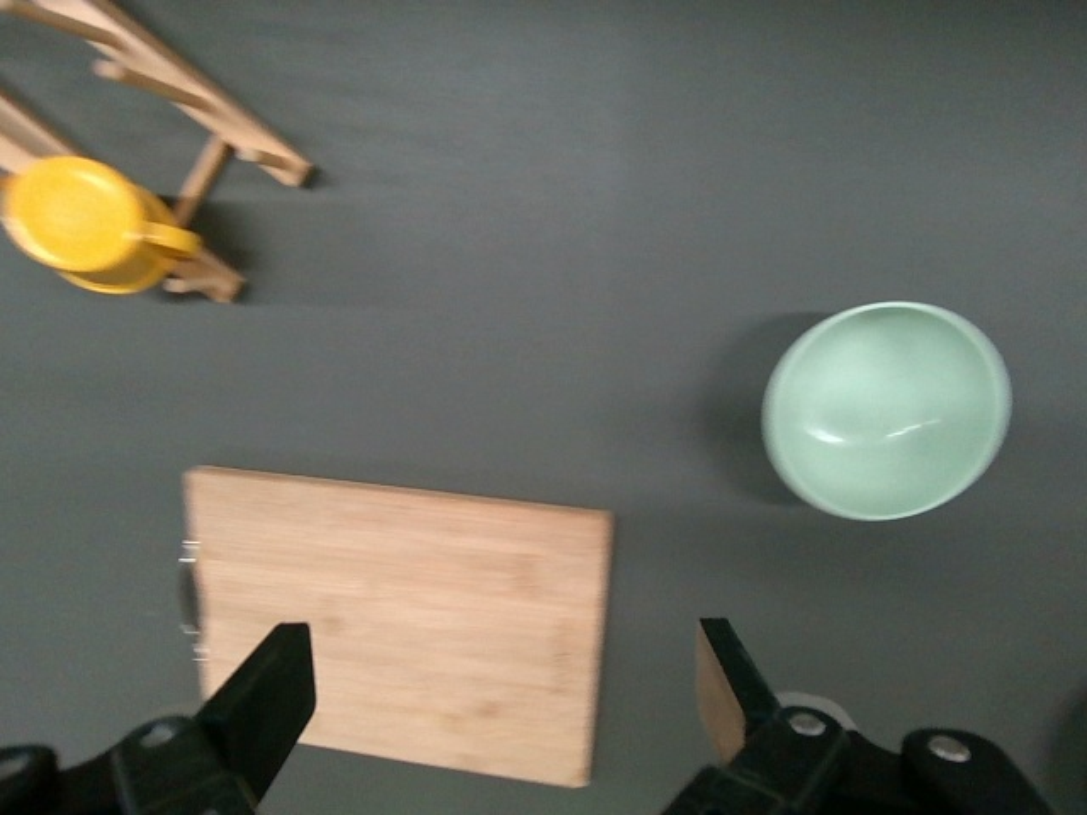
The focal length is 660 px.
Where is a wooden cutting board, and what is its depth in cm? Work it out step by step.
Location: (450, 610)
Edge pixels: (200, 604), (600, 650)
Apparent size = sqrt((600 - 200)^2 + (650 - 604)^2) = 403 px
True size ≈ 33.1 cm
Depth = focal length * true size / apparent size = 660 * 33.1 / 403 = 54.2 cm
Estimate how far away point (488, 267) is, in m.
0.456
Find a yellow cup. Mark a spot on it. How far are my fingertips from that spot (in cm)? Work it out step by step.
Where the fingertips would meet: at (507, 663), depth ≈ 16.4 cm
Yellow cup: at (77, 216), depth ≈ 37.7 cm
Ahead = object depth - fingertip depth = 37.7 - 16.4 = 21.3 cm
Right of the fingertips ≈ -26.2 cm
Down from the fingertips ≈ -17.7 cm
Distance = sqrt(ahead^2 + right^2 + down^2) = sqrt(21.3^2 + (-26.2)^2 + (-17.7)^2) = 38.1 cm
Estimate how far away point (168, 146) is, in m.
0.465
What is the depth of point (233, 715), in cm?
11.4
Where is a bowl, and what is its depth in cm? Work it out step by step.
Location: (889, 403)
Edge pixels: (886, 303), (886, 518)
Apparent size = 518 - 303 = 215 px
True size ≈ 13.2 cm
Depth = focal length * true size / apparent size = 660 * 13.2 / 215 = 40.5 cm
